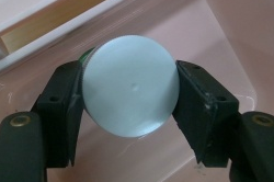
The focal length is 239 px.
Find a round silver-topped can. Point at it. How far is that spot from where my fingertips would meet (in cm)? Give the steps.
Where the fingertips would meet: at (125, 80), depth ~ 11.4 cm
Round silver-topped can: at (131, 85), depth ~ 9.3 cm
Ahead = object depth - fingertip depth = 9.3 - 11.4 = -2.1 cm
Right of the fingertips ~ 0.0 cm
Down from the fingertips ~ 0.1 cm
Straight-line distance = sqrt(ahead**2 + right**2 + down**2) = sqrt((-2.1)**2 + 0.0**2 + 0.1**2) = 2.1 cm
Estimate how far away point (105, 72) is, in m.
0.09
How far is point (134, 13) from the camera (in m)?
0.21
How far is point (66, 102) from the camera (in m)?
0.07
